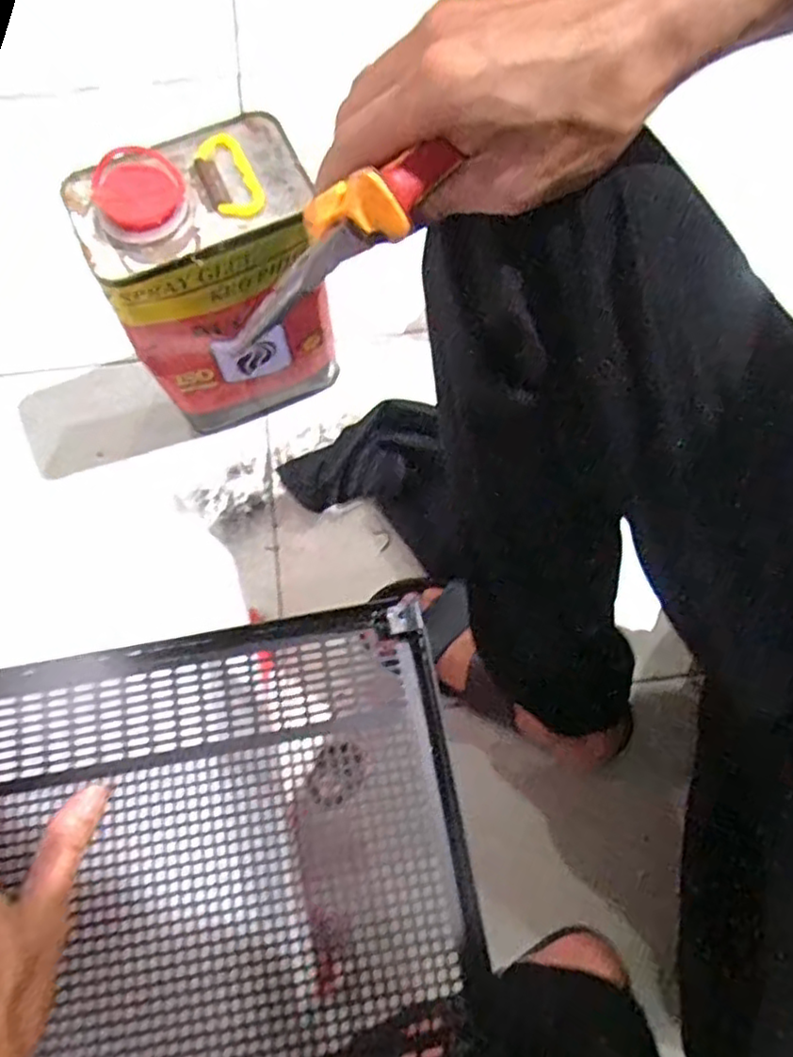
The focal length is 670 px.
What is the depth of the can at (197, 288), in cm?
59.1
